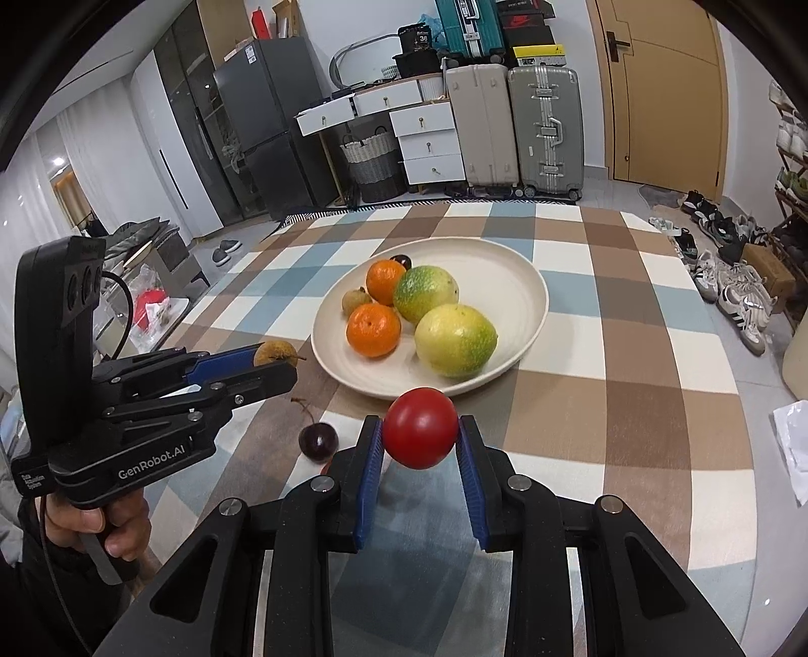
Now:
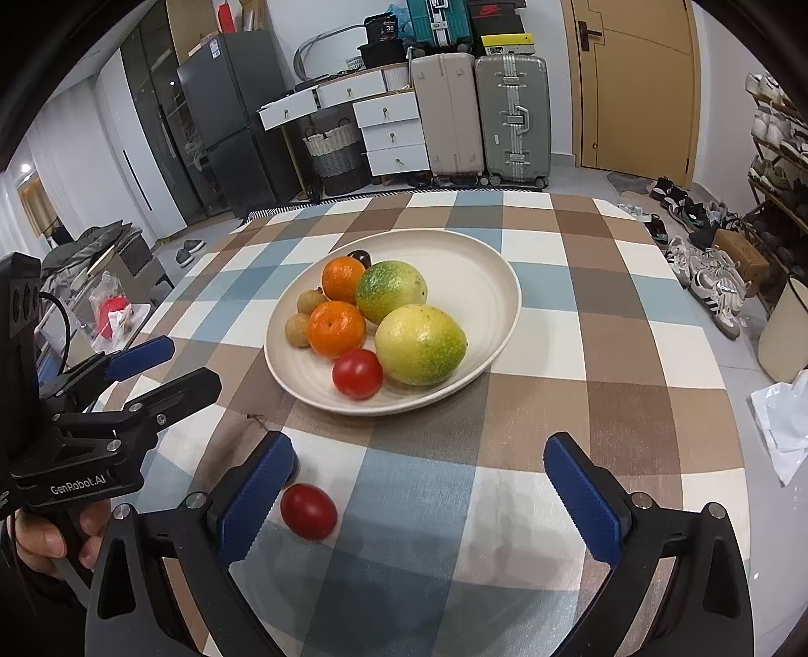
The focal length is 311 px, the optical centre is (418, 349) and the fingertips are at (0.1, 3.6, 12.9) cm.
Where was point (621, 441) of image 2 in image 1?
[636, 436]
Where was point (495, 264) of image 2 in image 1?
[525, 271]
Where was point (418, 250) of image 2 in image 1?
[455, 256]
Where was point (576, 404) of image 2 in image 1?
[596, 399]
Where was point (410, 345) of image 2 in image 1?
[450, 338]
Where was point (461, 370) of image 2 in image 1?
[492, 364]
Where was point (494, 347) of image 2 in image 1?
[522, 345]
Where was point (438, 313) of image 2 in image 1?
[471, 310]
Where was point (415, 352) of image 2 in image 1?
[455, 344]
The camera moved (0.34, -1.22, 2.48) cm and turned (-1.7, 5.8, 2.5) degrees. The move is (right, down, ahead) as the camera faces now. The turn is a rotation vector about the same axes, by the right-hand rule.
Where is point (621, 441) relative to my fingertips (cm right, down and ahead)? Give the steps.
Match in image 1: (636, 436)
Lens distortion: too large to triangulate
Estimated depth: about 17.6 cm
Right of the camera: about 14.2 cm
Down from the camera: about 6.4 cm
From the fingertips = (right, down, depth) - fingertips = (14.2, 6.4, 17.6) - (0.1, 3.6, 12.9) = (14.1, 2.8, 4.7) cm
Between the fingers? no
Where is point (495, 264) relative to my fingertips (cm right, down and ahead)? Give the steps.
Match in image 1: (525, 271)
Lens distortion: small
Without the rotation = (525, 271) rotated by (1.7, -5.8, -2.5) degrees = (488, 260)
Shift in x = 488 - 495 = -7 px, too small to triangulate
Estimated depth: about 28.2 cm
Right of the camera: about 7.3 cm
Down from the camera: about -8.1 cm
From the fingertips = (right, down, depth) - fingertips = (7.3, -8.1, 28.2) - (0.1, 3.6, 12.9) = (7.2, -11.7, 15.3) cm
Between the fingers? no
